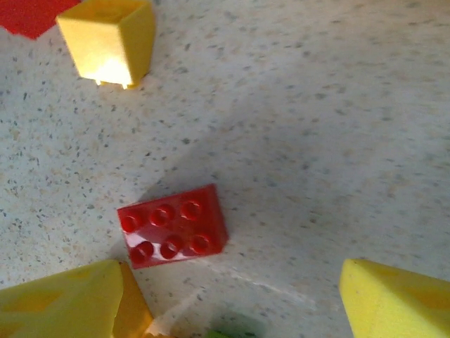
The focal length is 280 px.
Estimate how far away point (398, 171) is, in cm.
12.8
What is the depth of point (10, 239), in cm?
17.5
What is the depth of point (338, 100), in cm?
13.0
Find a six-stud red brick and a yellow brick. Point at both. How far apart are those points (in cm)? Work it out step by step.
Six-stud red brick: pixel (174, 233), depth ≈ 13.0 cm
Yellow brick: pixel (110, 41), depth ≈ 12.1 cm
Difference across the image ≈ 9.1 cm
Depth difference = 13.0 - 12.1 = 0.9 cm
Distance = sqrt(difference across the image^2 + depth difference^2) = sqrt(9.1^2 + 0.9^2) = 9.1 cm
